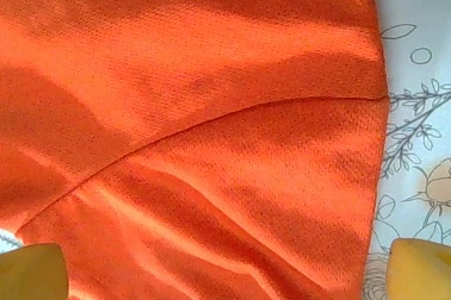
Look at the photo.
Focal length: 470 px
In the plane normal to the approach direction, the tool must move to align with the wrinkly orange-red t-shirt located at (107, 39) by 45 millimeters to the left and 11 millimeters up.
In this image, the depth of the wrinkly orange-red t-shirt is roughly 185 millimeters.
